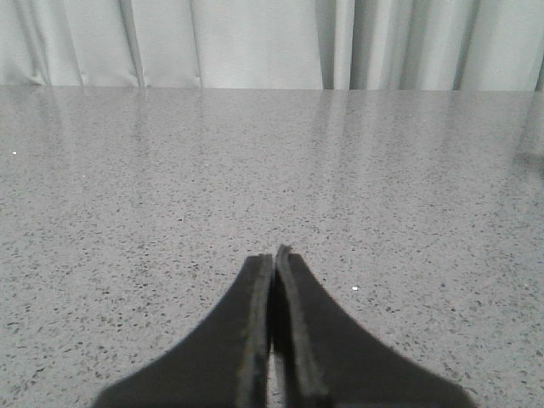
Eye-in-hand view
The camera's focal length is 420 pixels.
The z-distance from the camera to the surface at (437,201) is 32.9 cm.
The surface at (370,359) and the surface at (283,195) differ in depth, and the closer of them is the surface at (370,359).
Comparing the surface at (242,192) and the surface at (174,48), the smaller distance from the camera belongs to the surface at (242,192).
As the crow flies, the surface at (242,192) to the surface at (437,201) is 15.4 cm.
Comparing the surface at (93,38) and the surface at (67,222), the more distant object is the surface at (93,38).
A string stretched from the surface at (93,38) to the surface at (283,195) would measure 46.2 cm.
